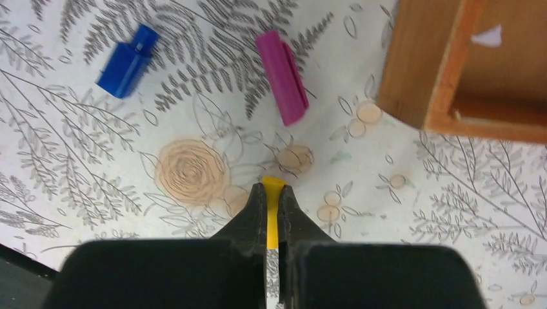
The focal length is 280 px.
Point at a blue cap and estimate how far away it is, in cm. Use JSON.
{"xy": [131, 55], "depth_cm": 11.9}
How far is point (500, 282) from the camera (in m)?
0.18
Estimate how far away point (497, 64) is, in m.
0.13
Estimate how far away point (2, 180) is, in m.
0.16
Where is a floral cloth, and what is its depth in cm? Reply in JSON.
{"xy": [139, 167], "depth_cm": 15.2}
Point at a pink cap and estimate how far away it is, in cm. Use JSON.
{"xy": [274, 49], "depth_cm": 12.0}
